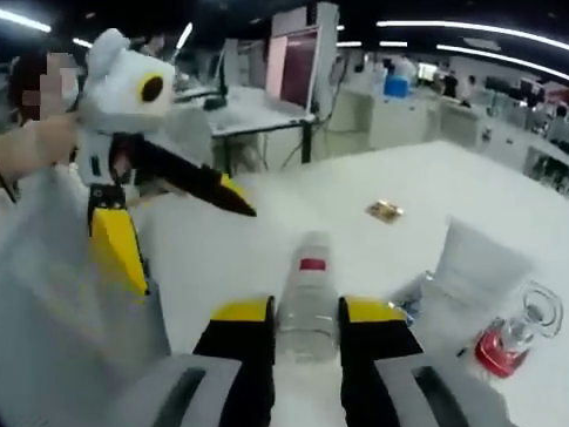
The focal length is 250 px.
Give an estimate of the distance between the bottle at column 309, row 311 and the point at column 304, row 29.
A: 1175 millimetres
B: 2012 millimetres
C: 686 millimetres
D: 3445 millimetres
C: 686 millimetres

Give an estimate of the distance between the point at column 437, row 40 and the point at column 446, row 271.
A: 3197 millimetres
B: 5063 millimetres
B: 5063 millimetres

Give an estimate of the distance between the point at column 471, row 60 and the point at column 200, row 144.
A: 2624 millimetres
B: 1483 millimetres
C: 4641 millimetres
C: 4641 millimetres

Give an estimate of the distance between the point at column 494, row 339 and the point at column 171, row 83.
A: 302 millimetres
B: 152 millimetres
A: 302 millimetres

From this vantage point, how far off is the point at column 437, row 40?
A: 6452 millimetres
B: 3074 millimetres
B: 3074 millimetres

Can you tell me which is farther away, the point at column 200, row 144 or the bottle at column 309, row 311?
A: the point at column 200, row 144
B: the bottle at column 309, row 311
A: the point at column 200, row 144

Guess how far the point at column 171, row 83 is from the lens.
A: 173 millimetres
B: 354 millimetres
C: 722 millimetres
A: 173 millimetres

